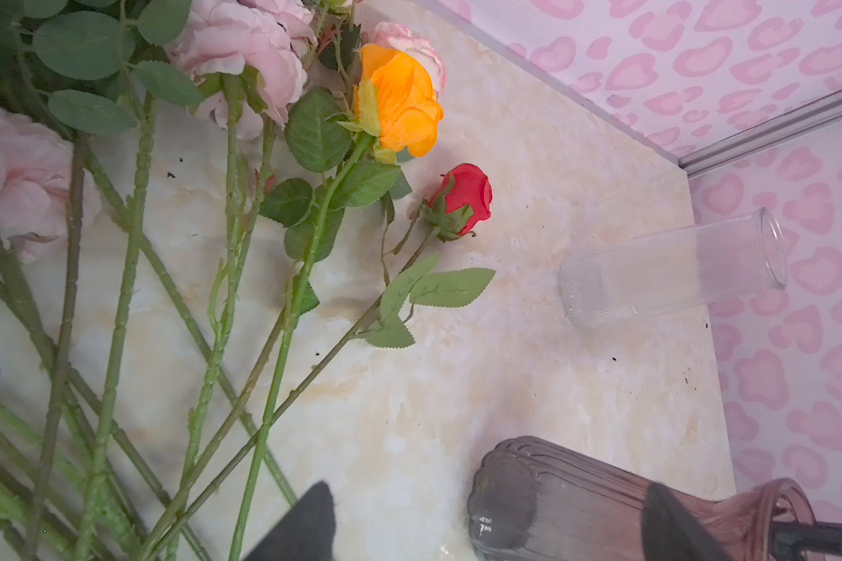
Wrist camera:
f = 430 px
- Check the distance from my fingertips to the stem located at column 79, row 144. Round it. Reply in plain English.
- Measured at the fingertips, my distance to the stem located at column 79, row 144 is 26 cm.
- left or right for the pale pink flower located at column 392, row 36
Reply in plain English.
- To bring the tool in line with the pale pink flower located at column 392, row 36, nudge it left.
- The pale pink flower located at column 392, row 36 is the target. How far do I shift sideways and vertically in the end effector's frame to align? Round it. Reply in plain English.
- Aligning the claw with the pale pink flower located at column 392, row 36 in the tool frame takes 7 cm left and 9 cm up.
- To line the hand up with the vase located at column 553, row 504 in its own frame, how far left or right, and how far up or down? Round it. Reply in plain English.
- To line the gripper up with the vase located at column 553, row 504 in its own frame, it should move 5 cm right and 18 cm down.
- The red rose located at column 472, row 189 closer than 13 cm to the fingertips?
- No
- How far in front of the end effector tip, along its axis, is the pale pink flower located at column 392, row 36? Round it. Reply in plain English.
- In the pointing direction, the distance still to close between the jaws and the pale pink flower located at column 392, row 36 is 30 cm.
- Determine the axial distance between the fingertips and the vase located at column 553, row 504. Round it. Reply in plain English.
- To be level with the vase located at column 553, row 504, the gripper must still advance 13 cm.
